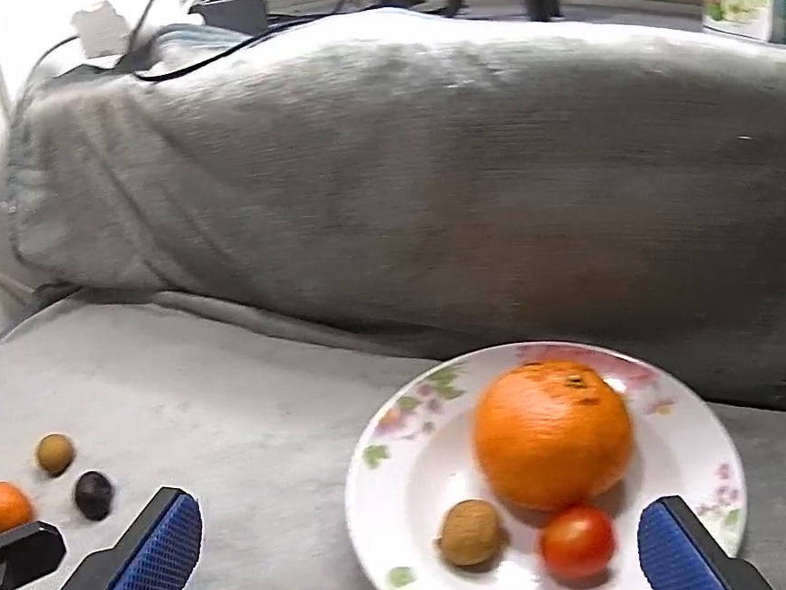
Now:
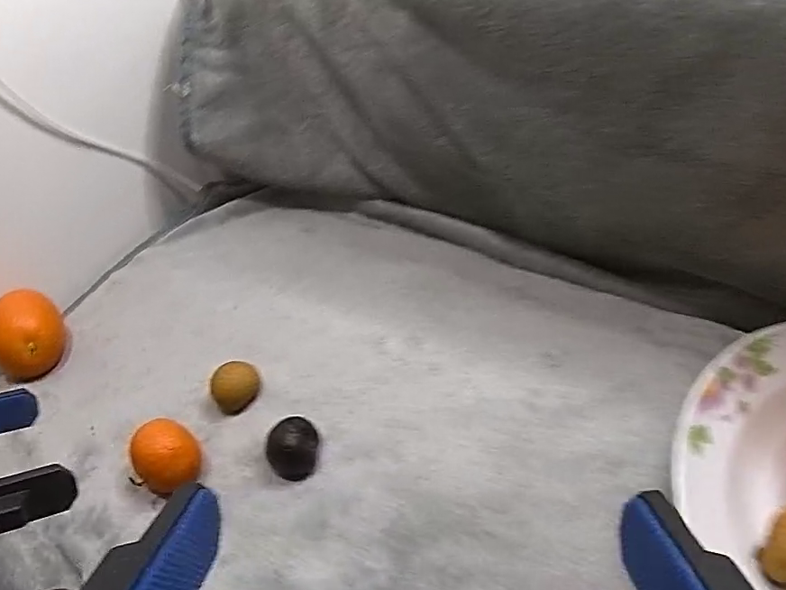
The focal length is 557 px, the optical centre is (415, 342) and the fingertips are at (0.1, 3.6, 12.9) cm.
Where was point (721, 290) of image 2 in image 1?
[433, 332]
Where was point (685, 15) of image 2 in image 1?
[343, 115]
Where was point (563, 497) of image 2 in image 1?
[284, 514]
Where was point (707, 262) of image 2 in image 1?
[406, 311]
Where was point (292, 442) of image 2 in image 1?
[89, 491]
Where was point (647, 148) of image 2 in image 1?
[337, 226]
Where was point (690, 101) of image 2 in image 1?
[358, 184]
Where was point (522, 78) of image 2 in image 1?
[241, 183]
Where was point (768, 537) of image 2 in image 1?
[441, 529]
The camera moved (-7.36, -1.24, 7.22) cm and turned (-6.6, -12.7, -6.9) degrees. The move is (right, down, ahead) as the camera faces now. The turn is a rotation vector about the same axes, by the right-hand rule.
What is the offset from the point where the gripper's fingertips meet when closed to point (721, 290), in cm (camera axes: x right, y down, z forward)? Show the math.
Same point in image 1: (433, 332)
Lens distortion: too large to triangulate
Depth ≈ 26.2 cm
Right of the camera ≈ 16.2 cm
Down from the camera ≈ -2.7 cm
From the fingertips = (right, down, depth) - fingertips = (16.2, -2.7, 26.2) - (0.1, 3.6, 12.9) = (16.1, -6.3, 13.3) cm
Between the fingers? no
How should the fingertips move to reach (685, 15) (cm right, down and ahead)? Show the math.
Same point in image 1: (343, 115)
Lens distortion: too large to triangulate
Depth ≈ 18.0 cm
Right of the camera ≈ 11.1 cm
Down from the camera ≈ -13.4 cm
From the fingertips = (right, down, depth) - fingertips = (11.1, -13.4, 18.0) - (0.1, 3.6, 12.9) = (11.0, -17.0, 5.1) cm
Between the fingers? no
